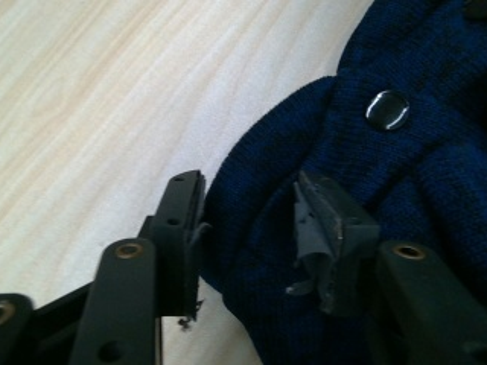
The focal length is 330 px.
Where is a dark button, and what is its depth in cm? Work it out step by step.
Location: (387, 110)
Opposite edges: (377, 128), (398, 93)
Size in the image = √((398 - 377)² + (128 - 93)²) = 41 px
Physical size ≈ 1.2 cm
Depth = focal length × physical size / size in the image = 330 × 1.2 / 41 = 9.7 cm
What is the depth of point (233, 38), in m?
0.144
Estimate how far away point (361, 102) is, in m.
0.098
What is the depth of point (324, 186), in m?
0.087
